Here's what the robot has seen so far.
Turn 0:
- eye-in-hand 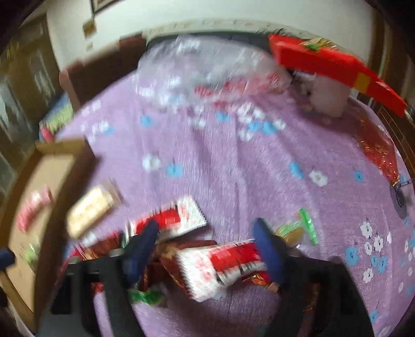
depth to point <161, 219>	135 mm
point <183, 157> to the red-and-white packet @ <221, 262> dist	128 mm
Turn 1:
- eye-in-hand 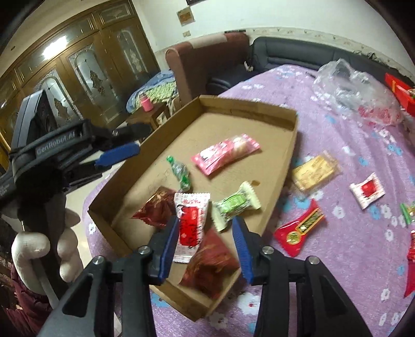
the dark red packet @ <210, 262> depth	124 mm
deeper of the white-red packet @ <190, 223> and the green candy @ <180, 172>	The green candy
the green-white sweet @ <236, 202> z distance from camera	163 mm
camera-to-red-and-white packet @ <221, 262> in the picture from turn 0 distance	93 mm
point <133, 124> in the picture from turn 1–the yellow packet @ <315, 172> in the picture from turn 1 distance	220 mm
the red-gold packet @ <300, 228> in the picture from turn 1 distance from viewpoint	134 mm
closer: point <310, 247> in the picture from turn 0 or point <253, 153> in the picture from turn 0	Point <310, 247> in the picture from turn 0
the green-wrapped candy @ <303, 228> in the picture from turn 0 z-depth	120 mm
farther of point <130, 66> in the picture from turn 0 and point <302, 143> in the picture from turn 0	Point <130, 66> in the picture from turn 0
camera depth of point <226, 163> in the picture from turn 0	177 mm
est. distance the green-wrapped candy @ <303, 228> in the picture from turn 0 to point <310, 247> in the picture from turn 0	19 mm
